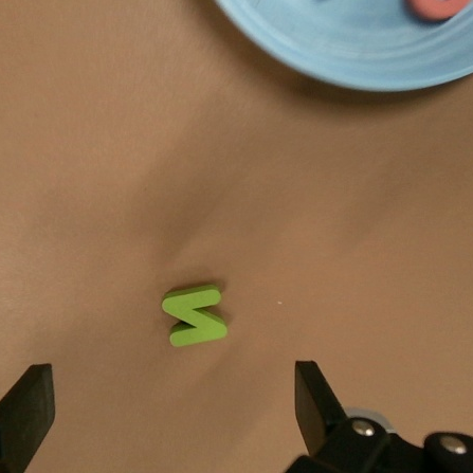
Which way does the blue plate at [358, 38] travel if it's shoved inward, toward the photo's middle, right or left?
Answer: left
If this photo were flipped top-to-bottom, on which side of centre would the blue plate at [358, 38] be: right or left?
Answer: right
